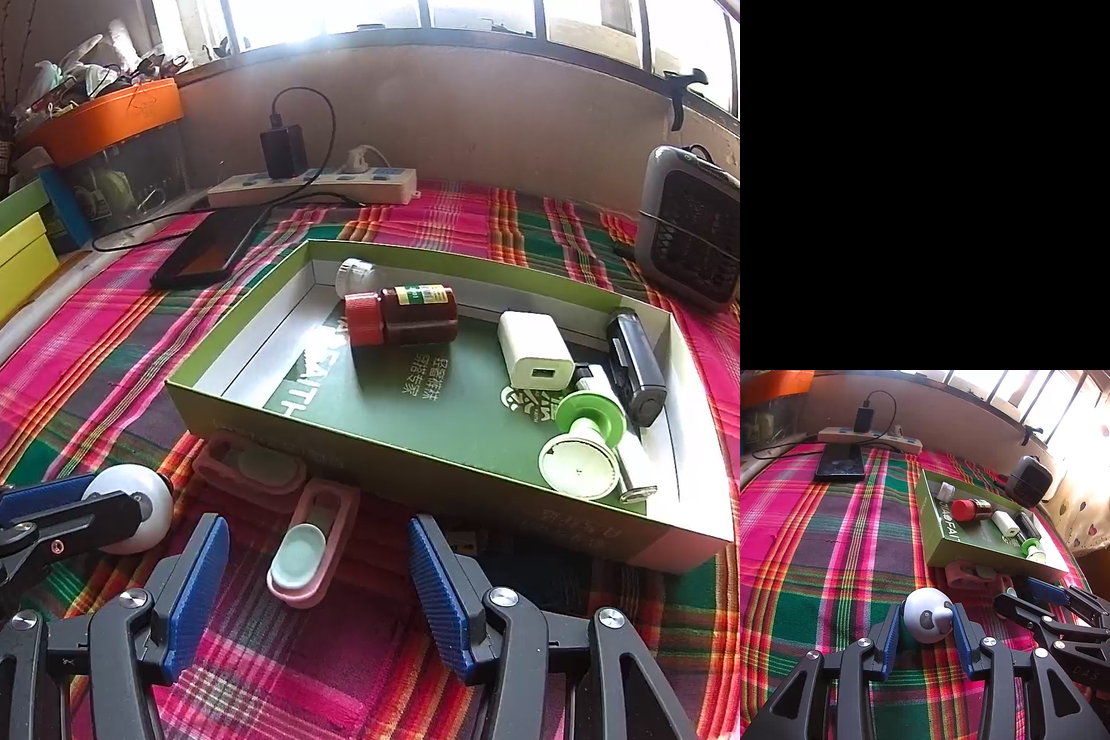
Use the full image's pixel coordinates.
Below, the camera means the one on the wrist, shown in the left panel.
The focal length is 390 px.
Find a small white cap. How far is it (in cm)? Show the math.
Pixel: (355, 273)
Edge pixels: (334, 282), (375, 270)
Size in pixels = √((375 - 334)² + (282 - 270)²) = 43 px
Physical size ≈ 2.5 cm
Distance = focal length × physical size / size in pixels = 390 × 2.5 / 43 = 22.7 cm
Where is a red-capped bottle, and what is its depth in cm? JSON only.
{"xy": [402, 314], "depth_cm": 18.1}
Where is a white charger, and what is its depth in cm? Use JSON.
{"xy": [534, 358], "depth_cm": 15.8}
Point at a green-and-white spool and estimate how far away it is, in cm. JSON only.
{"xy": [585, 442], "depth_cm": 11.3}
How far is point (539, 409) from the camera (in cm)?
16.3
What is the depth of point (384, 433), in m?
0.168
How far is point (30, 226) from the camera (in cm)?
36.5
